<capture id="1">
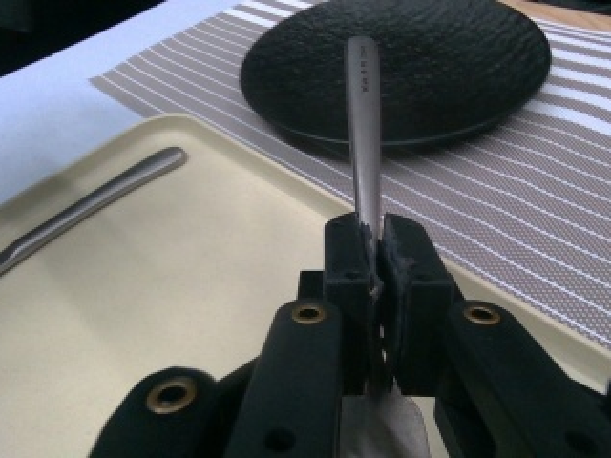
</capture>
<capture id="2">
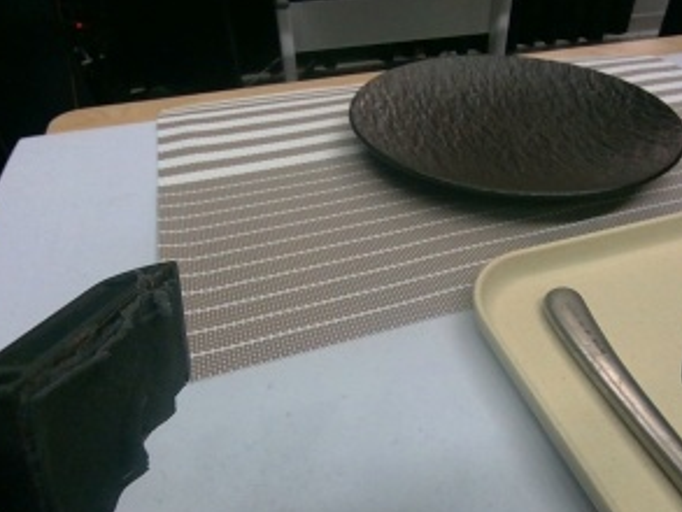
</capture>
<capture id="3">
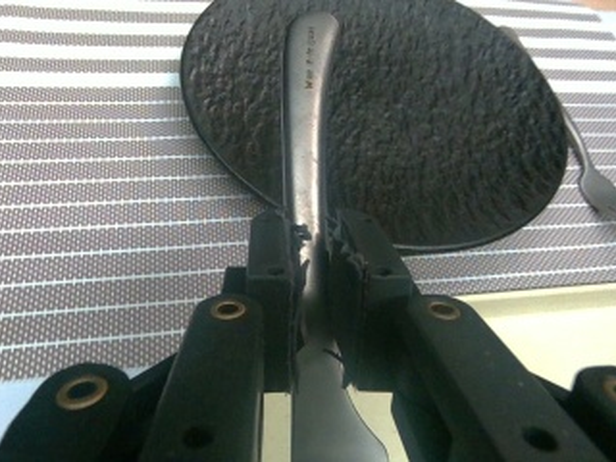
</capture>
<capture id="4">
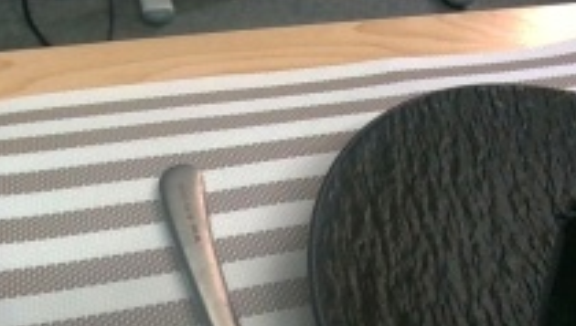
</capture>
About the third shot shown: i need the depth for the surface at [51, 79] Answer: about 21.3 centimeters
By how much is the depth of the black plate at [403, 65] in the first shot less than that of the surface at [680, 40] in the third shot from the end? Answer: 25.0 centimeters
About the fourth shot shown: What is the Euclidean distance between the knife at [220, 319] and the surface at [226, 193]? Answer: about 5.7 centimeters
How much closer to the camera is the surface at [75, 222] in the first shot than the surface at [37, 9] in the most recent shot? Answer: 103.9 centimeters
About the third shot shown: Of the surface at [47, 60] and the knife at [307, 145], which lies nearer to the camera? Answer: the knife at [307, 145]
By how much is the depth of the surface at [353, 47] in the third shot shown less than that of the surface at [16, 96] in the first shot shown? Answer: 11.4 centimeters
